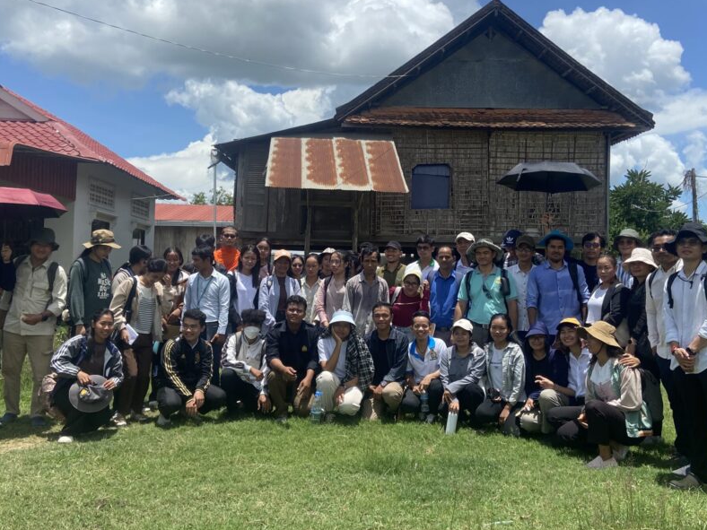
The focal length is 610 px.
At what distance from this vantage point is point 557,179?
355 inches

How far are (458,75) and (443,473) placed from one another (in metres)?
12.8

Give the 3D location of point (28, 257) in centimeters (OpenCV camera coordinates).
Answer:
(-322, -7, 590)

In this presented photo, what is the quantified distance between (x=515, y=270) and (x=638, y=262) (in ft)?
4.16

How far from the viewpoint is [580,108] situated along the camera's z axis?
15.6 m

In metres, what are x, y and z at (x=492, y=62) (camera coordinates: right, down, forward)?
(3.45, -5.07, 15.61)

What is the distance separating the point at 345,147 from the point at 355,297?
7.45m

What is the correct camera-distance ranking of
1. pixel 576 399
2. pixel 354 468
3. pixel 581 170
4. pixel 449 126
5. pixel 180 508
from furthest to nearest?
pixel 449 126 > pixel 581 170 > pixel 576 399 > pixel 354 468 > pixel 180 508

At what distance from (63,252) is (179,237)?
14.3 m

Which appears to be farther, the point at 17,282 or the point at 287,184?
the point at 287,184

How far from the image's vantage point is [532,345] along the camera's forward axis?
19.4ft

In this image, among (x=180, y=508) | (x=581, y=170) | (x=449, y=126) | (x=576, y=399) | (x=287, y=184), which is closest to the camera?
(x=180, y=508)

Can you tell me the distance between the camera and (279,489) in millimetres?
4239

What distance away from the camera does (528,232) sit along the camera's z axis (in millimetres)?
15077

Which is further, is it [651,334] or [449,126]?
[449,126]

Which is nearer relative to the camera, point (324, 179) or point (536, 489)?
point (536, 489)

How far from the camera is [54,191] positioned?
40.3 feet

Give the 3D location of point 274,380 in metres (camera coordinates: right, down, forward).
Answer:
(-0.80, 1.16, 6.13)

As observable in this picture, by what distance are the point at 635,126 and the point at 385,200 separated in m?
6.05

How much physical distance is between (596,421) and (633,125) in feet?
38.5

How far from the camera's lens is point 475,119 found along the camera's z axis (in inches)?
579

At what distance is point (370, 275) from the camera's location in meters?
6.72

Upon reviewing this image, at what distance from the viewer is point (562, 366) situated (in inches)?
228
